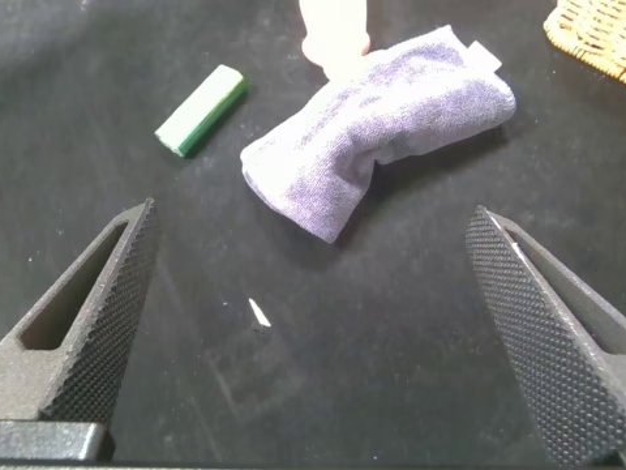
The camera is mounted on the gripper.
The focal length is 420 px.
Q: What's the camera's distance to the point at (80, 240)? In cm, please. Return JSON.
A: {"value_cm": 32}
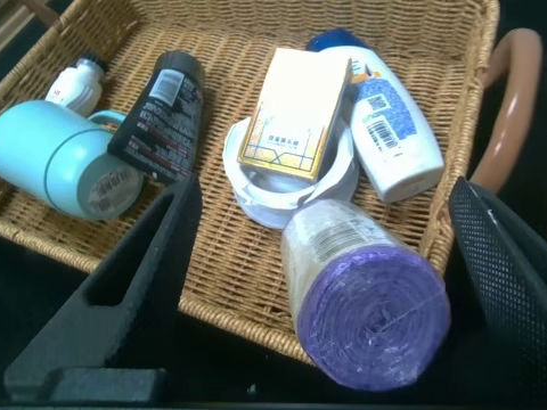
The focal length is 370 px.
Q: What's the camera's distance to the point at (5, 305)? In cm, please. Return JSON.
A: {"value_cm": 32}
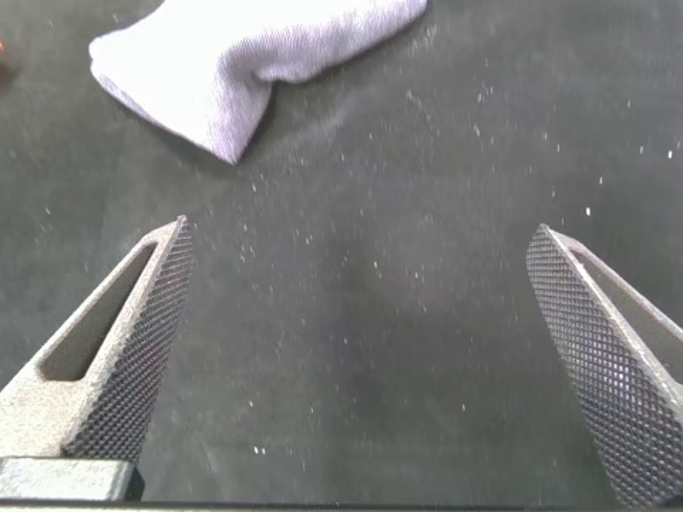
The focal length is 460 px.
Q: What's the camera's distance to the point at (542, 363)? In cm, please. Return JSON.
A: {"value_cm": 20}
